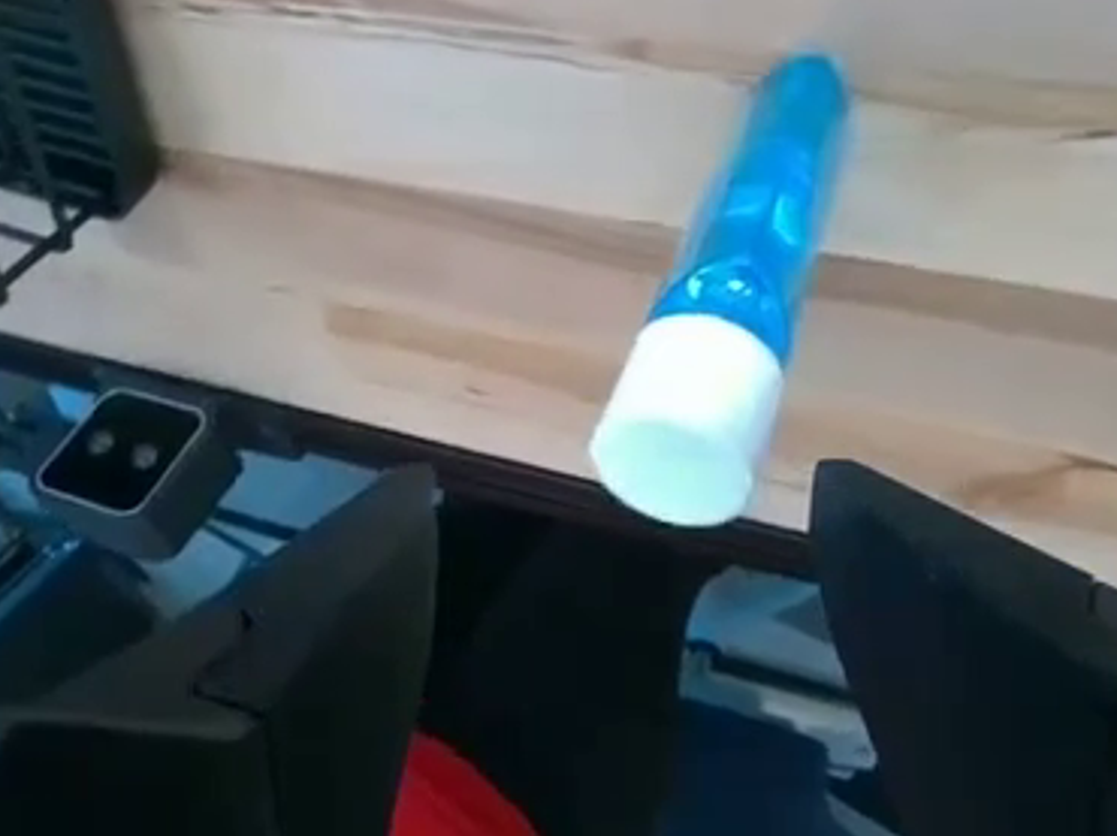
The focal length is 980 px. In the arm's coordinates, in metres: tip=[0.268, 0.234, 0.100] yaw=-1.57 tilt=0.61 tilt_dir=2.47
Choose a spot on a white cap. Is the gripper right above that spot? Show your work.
White cap: pixel (689, 418)
Where the gripper would land: (665, 441)
Offset right in the picture ~ 0.002 m
Offset up in the picture ~ 0.005 m
Picture right, in the arm's axes = (cos(yaw), sin(yaw)) = (cos(-1.57), sin(-1.57)) = (0.001, -1.000)
Picture up, in the arm's axes = (-sin(yaw), cos(yaw)) = (1.000, 0.001)
Move = offset right * picture right + offset up * picture up = 0.002 * (0.001, -1.000) + 0.005 * (1.000, 0.001) = (0.005, -0.002) m
Target = tip + move = (0.268, 0.234) + (0.005, -0.002) = (0.273, 0.232) m
Length of the move = sqrt(0.005**2 + (-0.002)**2) = 0.005 m
Lined up (within 0.02 m)? 0.005 < 0.02, so yes
